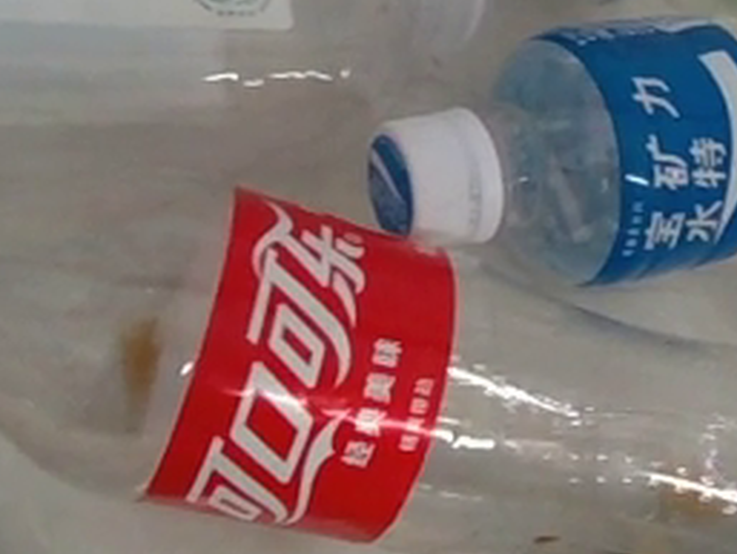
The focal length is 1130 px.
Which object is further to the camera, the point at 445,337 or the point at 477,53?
the point at 477,53

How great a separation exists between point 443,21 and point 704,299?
112mm

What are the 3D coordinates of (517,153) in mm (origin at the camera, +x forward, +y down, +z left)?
(249, -28, -33)

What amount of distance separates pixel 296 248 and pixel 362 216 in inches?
2.83

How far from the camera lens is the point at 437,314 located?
0.216 m

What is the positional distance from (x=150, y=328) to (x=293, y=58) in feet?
0.211

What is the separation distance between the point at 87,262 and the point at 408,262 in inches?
2.34

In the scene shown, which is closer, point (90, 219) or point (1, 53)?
point (1, 53)

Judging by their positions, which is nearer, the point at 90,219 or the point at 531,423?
the point at 531,423

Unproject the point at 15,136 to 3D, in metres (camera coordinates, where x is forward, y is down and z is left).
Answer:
(0.262, -0.032, 0.078)

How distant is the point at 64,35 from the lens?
8.68 inches

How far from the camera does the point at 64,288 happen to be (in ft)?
0.702

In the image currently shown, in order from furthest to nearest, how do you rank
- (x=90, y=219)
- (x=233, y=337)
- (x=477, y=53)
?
(x=477, y=53) → (x=90, y=219) → (x=233, y=337)

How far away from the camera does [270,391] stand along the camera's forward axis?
204 millimetres

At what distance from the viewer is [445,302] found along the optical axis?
21.8 cm

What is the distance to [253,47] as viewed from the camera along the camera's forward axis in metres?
0.232

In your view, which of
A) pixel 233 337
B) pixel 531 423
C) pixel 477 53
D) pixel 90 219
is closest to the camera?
pixel 233 337

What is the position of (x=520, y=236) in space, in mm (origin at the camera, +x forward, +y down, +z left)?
(257, -9, -35)

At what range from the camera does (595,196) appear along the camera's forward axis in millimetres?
247

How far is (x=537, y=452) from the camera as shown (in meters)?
0.225

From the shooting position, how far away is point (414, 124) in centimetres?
24.8

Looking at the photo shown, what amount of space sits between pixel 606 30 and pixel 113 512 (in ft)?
0.493

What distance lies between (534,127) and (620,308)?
69mm
